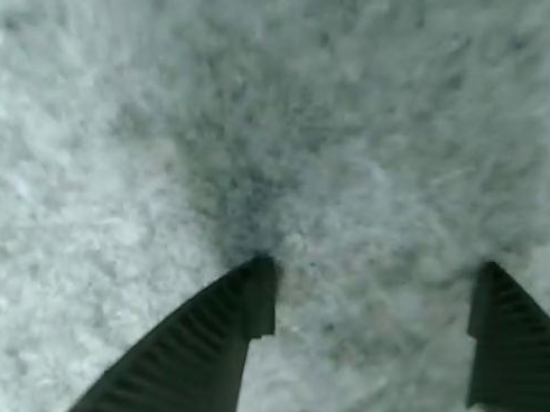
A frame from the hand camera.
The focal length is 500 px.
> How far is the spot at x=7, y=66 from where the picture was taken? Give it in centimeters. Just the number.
9.0
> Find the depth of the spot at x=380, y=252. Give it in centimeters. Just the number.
11.2
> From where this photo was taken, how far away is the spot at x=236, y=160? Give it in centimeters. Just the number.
10.0
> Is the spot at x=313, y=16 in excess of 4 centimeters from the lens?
yep
